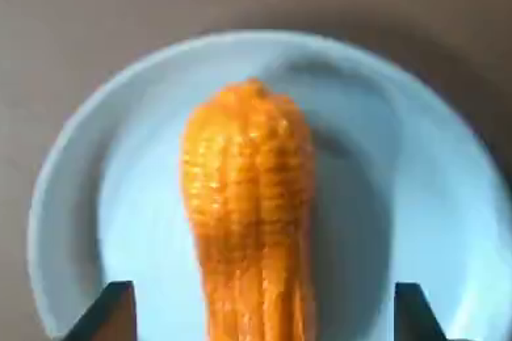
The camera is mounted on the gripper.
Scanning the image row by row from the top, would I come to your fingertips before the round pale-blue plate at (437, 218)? no
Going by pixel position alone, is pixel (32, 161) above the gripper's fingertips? yes
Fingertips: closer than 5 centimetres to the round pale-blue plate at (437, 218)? no
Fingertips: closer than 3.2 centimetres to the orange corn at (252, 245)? yes
